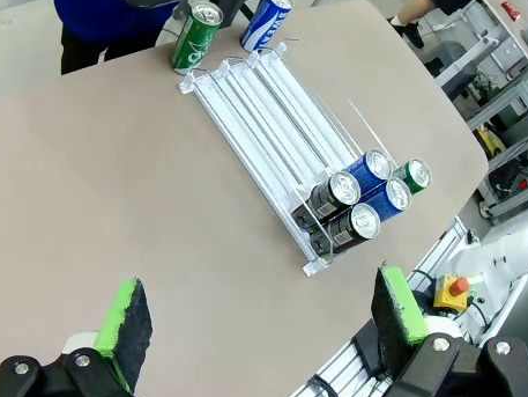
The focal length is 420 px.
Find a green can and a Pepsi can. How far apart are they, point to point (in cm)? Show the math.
Green can: pixel (416, 175), depth ≈ 62.0 cm
Pepsi can: pixel (372, 169), depth ≈ 58.8 cm
Difference in the image plane ≈ 8.8 cm
Depth difference = 62.0 − 58.8 = 3.2 cm
Total distance = √(difference in the image plane² + depth difference²) = √(8.8² + 3.2²) = 9.4 cm
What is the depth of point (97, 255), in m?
0.53
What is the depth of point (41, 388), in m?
0.09
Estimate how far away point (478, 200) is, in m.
2.35
